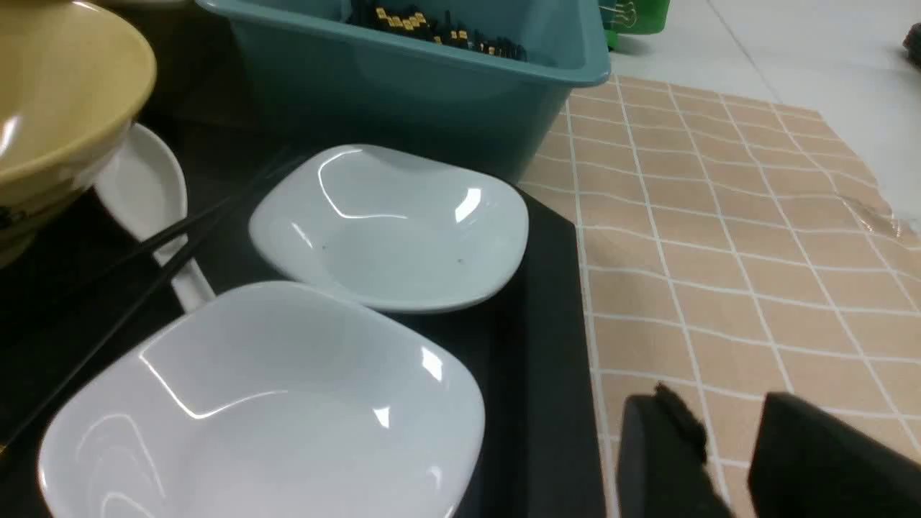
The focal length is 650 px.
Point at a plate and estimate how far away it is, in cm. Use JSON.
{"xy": [385, 225], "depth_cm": 37.3}
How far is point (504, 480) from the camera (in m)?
0.253
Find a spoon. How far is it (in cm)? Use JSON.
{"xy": [142, 193], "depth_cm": 35.0}
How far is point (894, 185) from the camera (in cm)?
56.6
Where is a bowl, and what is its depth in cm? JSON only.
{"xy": [286, 409], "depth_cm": 26.2}
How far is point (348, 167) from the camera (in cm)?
37.5
